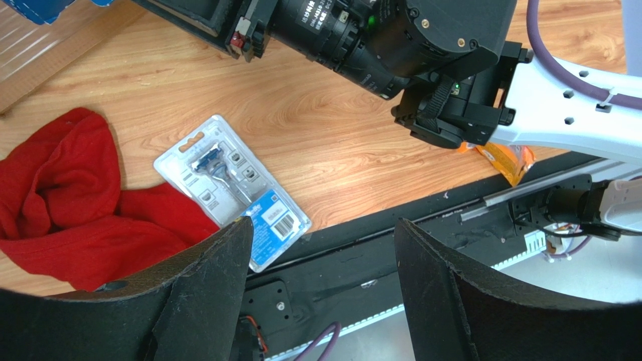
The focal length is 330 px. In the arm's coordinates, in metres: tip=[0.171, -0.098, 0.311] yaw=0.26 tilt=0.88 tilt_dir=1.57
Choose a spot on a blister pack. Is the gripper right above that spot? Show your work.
Blister pack: at (210, 167)
Spot straight below the gripper: (259, 188)
Error right in the image ≈ -0.062 m
Error up in the image ≈ 0.029 m
Image right, in the arm's axes = (cos(yaw), sin(yaw)) = (cos(0.26), sin(0.26)) = (0.966, 0.257)
Image up, in the arm's axes = (-sin(yaw), cos(yaw)) = (-0.257, 0.966)
Move = error right × image right + error up × image up = -0.062 × (0.966, 0.257) + 0.029 × (-0.257, 0.966) = (-0.067, 0.012) m
Target = tip + move = (0.171, -0.098) + (-0.067, 0.012) = (0.104, -0.086) m
Length of the move = √((-0.067)² + 0.012²) = 0.068 m
Lined up (within 0.02 m)? 0.068 ≥ 0.02, so no
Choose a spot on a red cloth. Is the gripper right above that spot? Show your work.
Red cloth: at (88, 232)
Spot straight below the gripper: (259, 188)
Error right in the image ≈ -0.182 m
Error up in the image ≈ -0.042 m
Image right, in the arm's axes = (cos(yaw), sin(yaw)) = (cos(0.26), sin(0.26)) = (0.966, 0.257)
Image up, in the arm's axes = (-sin(yaw), cos(yaw)) = (-0.257, 0.966)
Move = error right × image right + error up × image up = -0.182 × (0.966, 0.257) + (-0.042) × (-0.257, 0.966) = (-0.165, -0.087) m
Target = tip + move = (0.171, -0.098) + (-0.165, -0.087) = (0.006, -0.185) m
Length of the move = √((-0.165)² + (-0.087)²) = 0.187 m
Lined up (within 0.02 m)? 0.187 ≥ 0.02, so no
